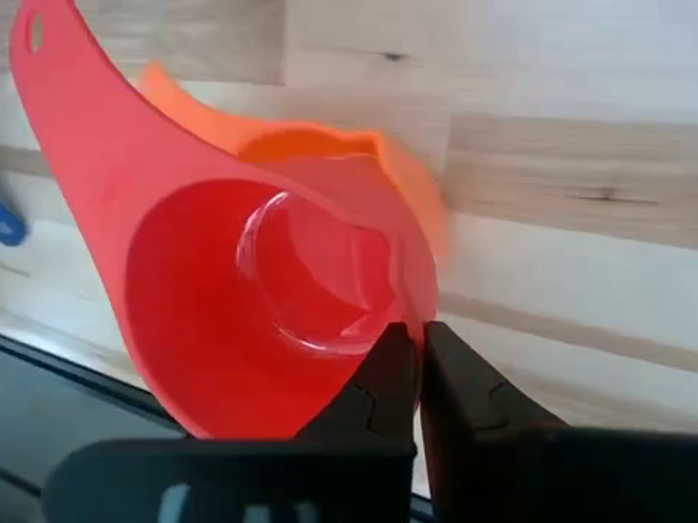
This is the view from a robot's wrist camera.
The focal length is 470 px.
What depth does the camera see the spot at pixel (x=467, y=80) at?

16.8cm or so.

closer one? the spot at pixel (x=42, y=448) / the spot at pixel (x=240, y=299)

The nearer one is the spot at pixel (x=240, y=299).

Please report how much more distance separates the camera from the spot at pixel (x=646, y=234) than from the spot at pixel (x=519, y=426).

That's about 9.5cm.

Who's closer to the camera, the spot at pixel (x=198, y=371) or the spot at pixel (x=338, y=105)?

It looks like the spot at pixel (x=198, y=371) is nearer.

